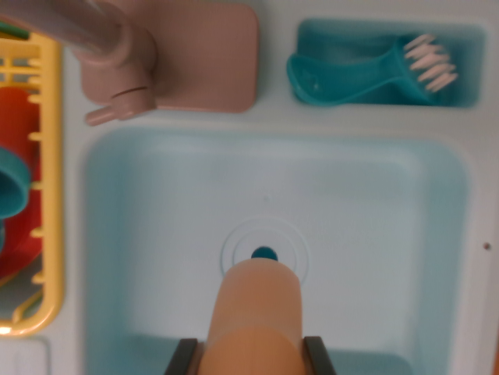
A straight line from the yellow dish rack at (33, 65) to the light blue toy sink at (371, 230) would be 21.7 centimeters long.
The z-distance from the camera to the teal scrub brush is 24.8 centimeters.
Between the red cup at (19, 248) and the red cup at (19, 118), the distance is 8.9 centimeters.
